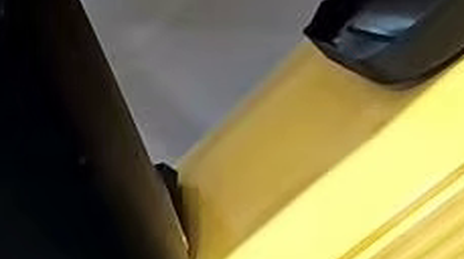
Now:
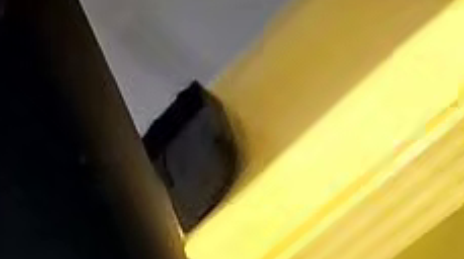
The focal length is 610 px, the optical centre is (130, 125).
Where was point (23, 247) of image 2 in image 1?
on the gripper
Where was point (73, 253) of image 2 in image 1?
on the gripper
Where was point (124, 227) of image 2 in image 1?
on the gripper
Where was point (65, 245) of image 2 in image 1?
on the gripper
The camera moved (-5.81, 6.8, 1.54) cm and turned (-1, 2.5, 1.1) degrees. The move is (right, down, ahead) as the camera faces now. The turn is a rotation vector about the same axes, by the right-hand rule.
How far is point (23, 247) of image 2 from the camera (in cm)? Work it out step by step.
Match in image 1: it moves with the camera, so can't triangulate
Depth by eye ≈ 6.3 cm
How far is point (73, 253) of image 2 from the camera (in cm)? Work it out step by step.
Match in image 1: it moves with the camera, so can't triangulate
Depth by eye ≈ 6.5 cm
